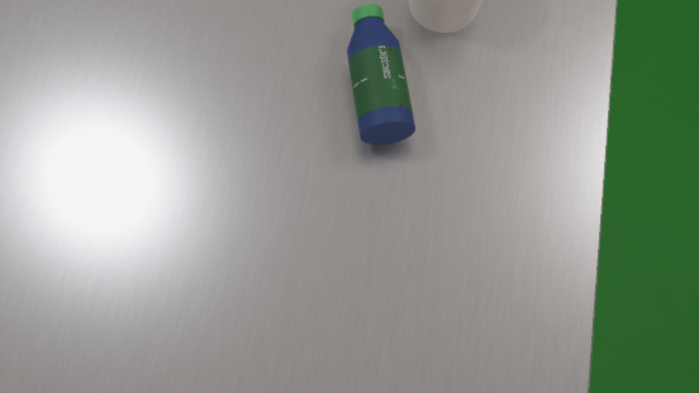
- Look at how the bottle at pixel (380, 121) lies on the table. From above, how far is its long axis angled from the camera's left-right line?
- 82°.
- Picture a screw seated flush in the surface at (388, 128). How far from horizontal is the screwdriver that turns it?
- 1°.
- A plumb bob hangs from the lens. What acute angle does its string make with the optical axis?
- 18°.
